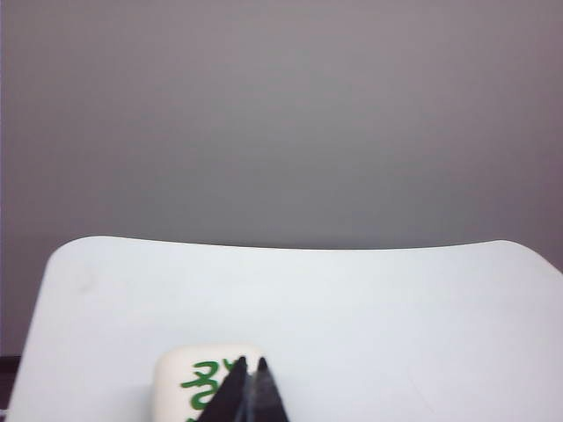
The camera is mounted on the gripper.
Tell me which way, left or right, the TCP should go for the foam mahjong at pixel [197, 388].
Left.

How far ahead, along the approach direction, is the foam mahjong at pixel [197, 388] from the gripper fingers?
Around 11.2 cm forward.

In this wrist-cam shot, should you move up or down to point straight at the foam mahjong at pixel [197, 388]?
Head down to aim at the foam mahjong at pixel [197, 388].

